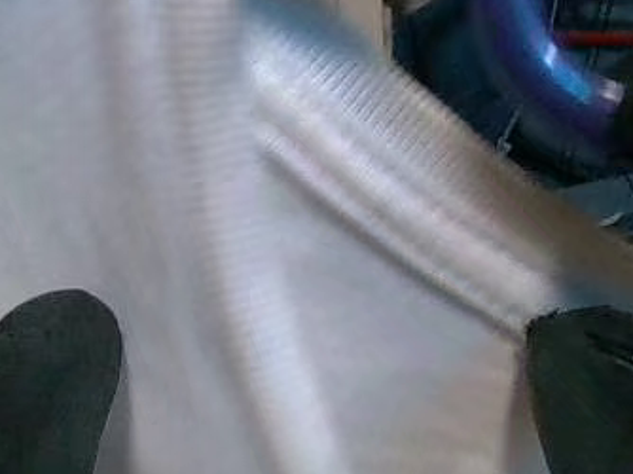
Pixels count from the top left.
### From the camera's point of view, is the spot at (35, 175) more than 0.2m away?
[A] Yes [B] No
B

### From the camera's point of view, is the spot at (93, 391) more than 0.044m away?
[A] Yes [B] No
A

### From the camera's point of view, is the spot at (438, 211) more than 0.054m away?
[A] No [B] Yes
B

